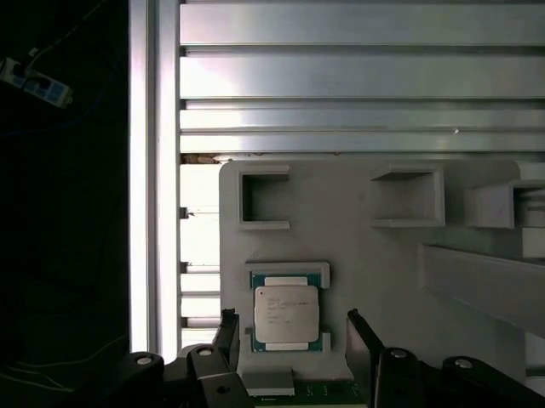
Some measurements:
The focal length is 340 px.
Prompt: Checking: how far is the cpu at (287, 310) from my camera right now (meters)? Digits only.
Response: 0.224

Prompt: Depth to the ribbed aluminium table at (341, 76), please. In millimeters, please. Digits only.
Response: 248

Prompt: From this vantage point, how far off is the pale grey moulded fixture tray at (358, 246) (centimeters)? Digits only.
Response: 23.9

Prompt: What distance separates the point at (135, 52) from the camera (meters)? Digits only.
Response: 0.246

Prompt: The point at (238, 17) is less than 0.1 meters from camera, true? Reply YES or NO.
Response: NO.

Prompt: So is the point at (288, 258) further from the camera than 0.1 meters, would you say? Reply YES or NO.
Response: YES.

